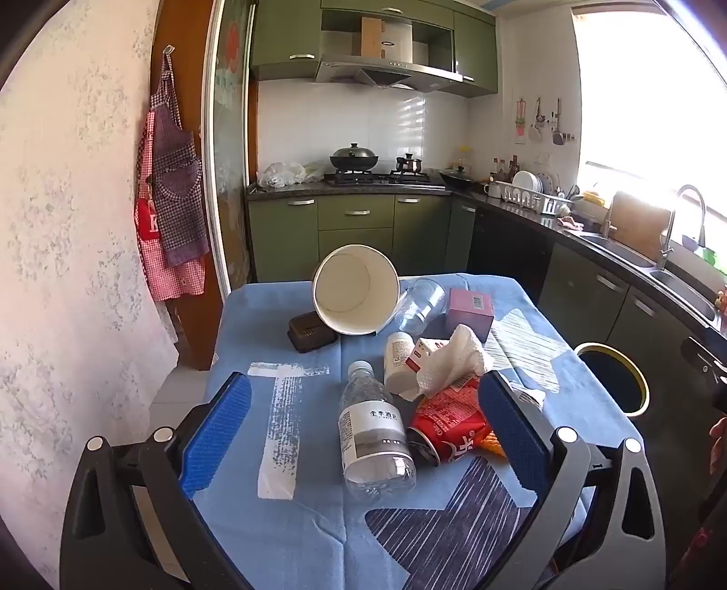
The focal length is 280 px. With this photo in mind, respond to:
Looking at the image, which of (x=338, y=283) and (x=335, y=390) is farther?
(x=338, y=283)

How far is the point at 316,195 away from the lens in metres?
1.519

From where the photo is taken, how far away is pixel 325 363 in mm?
397

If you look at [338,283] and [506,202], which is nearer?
[338,283]

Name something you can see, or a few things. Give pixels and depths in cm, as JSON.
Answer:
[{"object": "bottle", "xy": [374, 431], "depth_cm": 23.7}]

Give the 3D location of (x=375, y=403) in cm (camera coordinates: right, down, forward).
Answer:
(1.5, 10.6, 26.9)

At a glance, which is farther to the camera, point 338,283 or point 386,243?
point 386,243

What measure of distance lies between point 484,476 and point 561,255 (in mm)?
1032

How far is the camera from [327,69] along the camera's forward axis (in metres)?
1.307

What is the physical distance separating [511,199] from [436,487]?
5.489 feet

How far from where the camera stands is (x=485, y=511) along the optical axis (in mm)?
198

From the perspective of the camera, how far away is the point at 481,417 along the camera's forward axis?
9.57 inches

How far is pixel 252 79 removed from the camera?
4.552ft

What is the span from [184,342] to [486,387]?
1700 millimetres

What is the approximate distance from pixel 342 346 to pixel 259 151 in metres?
1.881

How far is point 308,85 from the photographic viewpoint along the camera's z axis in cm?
157.4

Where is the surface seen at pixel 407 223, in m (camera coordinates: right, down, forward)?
(0.295, -0.482, 1.719)

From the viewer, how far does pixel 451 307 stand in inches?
17.28
